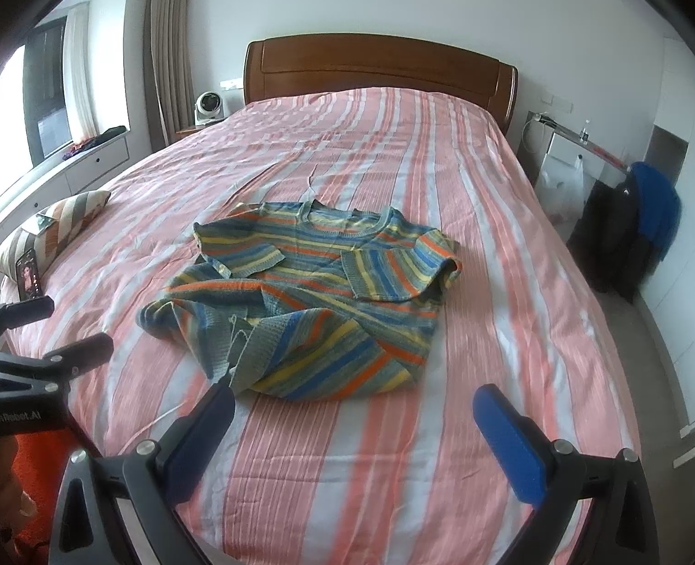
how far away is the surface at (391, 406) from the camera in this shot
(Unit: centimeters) About 24.9 cm
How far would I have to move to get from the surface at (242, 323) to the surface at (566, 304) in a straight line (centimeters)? About 46.8 cm
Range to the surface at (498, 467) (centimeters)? About 20.0 cm
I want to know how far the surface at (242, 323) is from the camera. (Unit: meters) About 0.256 m
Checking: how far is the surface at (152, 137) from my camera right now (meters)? About 1.678 m
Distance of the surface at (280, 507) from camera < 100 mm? No
